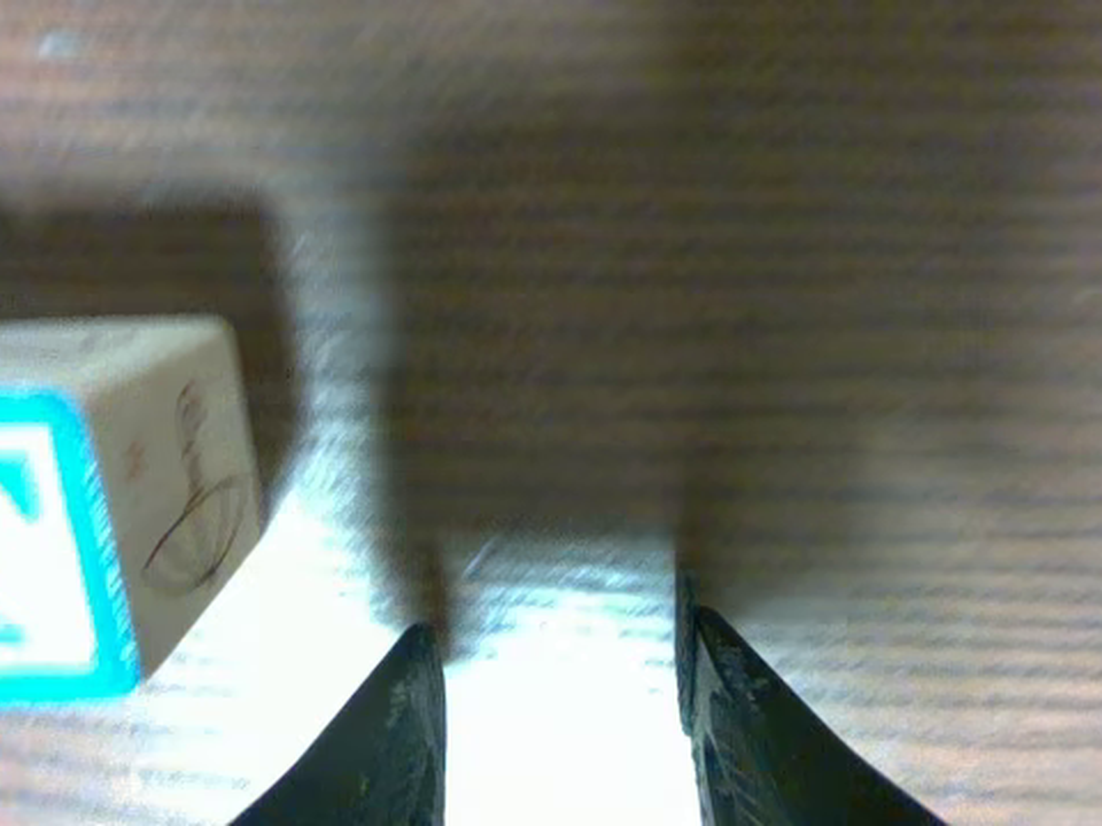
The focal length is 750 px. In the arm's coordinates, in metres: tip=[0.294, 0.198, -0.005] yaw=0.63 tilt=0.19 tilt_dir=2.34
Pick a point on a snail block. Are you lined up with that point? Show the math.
Snail block: at (40, 512)
Spot straight below the gripper: (546, 656)
Offset right in the image ≈ -0.042 m
Offset up in the image ≈ 0.033 m
Image right, in the arm's axes = (cos(yaw), sin(yaw)) = (cos(0.63), sin(0.63)) = (0.808, 0.589)
Image up, in the arm's axes = (-sin(yaw), cos(yaw)) = (-0.589, 0.808)
Move = offset right * image right + offset up * image up = -0.042 * (0.808, 0.589) + 0.033 * (-0.589, 0.808) = (-0.053, 0.002) m
Goal = tip + move = (0.294, 0.198) + (-0.053, 0.002) = (0.241, 0.200) m
Length of the move = sqrt((-0.053)^2 + 0.002^2) = 0.053 m
Lined up (within 0.02 m)? 0.053 >= 0.02, so no
